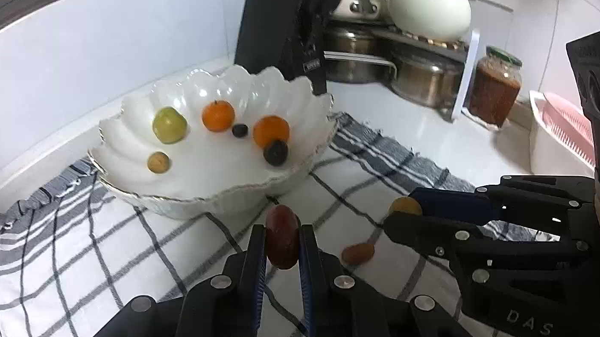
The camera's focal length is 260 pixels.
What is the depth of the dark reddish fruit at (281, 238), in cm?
12.6
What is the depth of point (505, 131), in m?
0.383
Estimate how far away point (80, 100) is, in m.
0.305
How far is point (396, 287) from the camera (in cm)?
18.8
